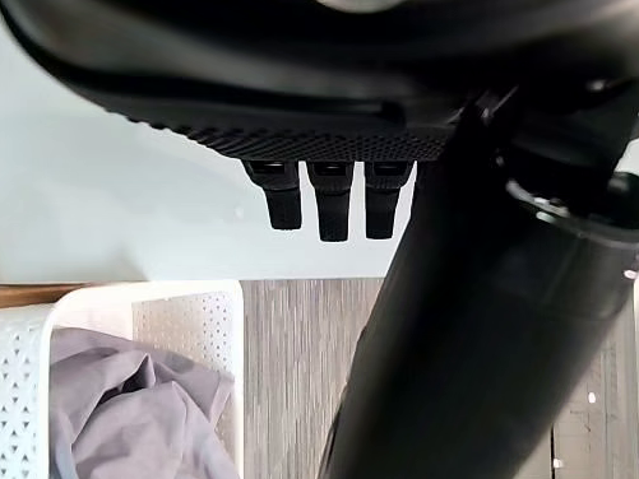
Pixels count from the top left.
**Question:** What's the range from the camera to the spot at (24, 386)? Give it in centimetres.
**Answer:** 28.4 cm

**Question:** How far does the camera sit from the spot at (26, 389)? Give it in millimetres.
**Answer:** 284 mm

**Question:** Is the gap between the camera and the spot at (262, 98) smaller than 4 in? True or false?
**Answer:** True

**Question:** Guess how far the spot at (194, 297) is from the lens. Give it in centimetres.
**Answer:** 50.9 cm

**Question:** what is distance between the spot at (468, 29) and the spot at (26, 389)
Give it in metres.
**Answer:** 0.343 m

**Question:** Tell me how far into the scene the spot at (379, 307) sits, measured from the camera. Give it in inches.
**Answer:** 3.5 in

